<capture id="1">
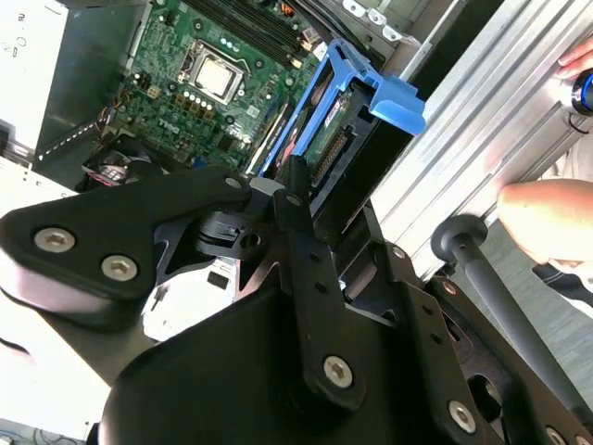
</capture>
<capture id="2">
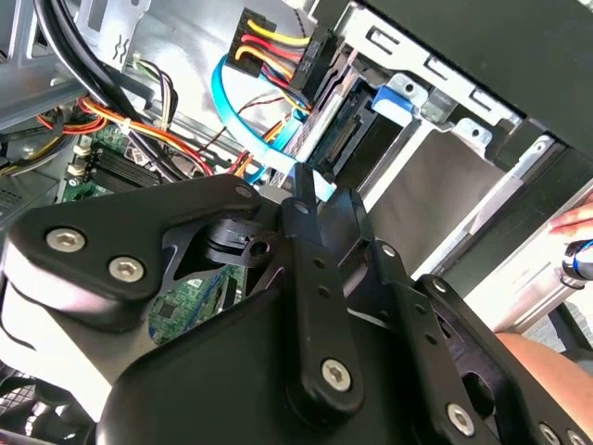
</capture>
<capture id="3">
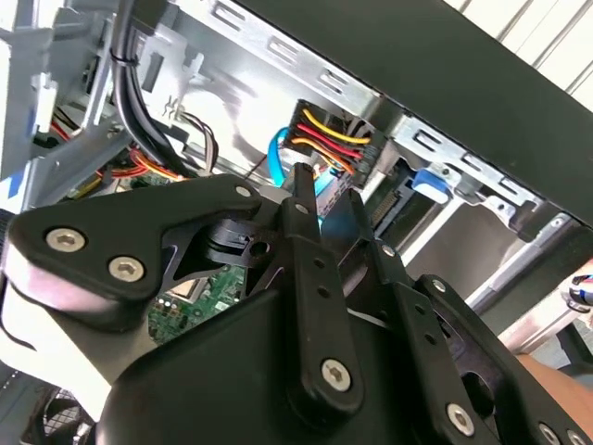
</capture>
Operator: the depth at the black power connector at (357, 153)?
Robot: Approximately 15.3 centimetres.
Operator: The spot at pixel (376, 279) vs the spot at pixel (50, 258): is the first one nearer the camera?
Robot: no
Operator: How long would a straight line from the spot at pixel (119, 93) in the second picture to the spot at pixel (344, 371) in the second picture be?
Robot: 21.2 centimetres or so.
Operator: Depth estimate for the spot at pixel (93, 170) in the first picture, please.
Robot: It's roughly 33.1 centimetres from the lens.
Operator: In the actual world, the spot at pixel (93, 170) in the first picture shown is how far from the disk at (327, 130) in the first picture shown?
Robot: Around 27.1 centimetres, point to point.
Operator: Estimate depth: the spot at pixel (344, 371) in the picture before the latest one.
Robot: It's 6.6 centimetres away.
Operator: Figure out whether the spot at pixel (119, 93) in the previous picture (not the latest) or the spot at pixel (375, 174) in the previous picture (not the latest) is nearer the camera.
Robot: Closer: the spot at pixel (375, 174) in the previous picture (not the latest)
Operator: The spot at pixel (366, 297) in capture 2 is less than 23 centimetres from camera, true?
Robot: yes
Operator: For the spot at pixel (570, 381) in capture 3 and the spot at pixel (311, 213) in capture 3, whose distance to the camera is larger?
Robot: The farther one is the spot at pixel (570, 381) in capture 3.
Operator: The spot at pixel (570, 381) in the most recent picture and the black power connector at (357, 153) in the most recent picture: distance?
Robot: 41.2 centimetres
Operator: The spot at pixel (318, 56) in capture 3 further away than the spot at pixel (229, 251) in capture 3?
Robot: yes
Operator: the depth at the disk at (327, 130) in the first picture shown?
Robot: 14.5 centimetres.
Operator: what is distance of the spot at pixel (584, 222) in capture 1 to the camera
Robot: It's 38.8 centimetres away.
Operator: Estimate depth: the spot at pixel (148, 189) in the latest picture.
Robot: Depth: 9.2 centimetres.
